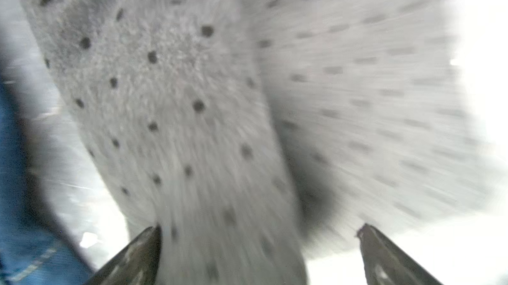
<question>Check whether the denim lies right of the TCP. True or false?</question>
<answer>false</answer>
<question>What distance along the pointing axis separates the jaws from the denim? Answer in a sentence.</question>
<answer>The denim is 0.5 in ahead.</answer>
<question>Along the gripper frame's vertical axis, how far is the denim from where the gripper points? Answer in a sentence.</question>
<answer>Jog 1.8 in down.</answer>
